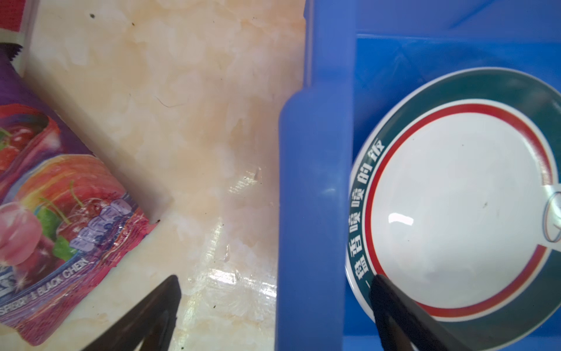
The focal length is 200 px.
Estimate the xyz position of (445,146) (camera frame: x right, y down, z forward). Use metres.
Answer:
(0.113, -0.016, 0.130)

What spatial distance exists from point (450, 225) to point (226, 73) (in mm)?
189

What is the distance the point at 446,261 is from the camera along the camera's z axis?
13.9 centimetres

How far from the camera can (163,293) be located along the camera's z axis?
0.080 metres

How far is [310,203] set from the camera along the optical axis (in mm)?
54

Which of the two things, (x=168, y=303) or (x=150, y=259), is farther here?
(x=150, y=259)

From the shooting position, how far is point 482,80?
118 millimetres

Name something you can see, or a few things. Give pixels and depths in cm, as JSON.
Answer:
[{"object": "dark-rimmed plate", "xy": [455, 212], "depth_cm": 13.6}, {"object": "blue bin", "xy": [313, 152], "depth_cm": 5.3}]

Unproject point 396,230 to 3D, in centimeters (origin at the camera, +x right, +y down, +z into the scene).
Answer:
(8.3, 3.8, 13.5)

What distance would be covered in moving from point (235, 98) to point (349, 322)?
18.6cm

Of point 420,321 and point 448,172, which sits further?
point 448,172

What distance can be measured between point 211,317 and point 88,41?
21.6cm

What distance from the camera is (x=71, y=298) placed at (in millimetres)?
142

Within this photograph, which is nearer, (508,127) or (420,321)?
(420,321)

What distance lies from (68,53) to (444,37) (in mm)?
268

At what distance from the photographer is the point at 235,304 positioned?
0.522ft

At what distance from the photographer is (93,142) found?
14.6 centimetres

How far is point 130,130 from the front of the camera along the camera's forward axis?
0.146 m
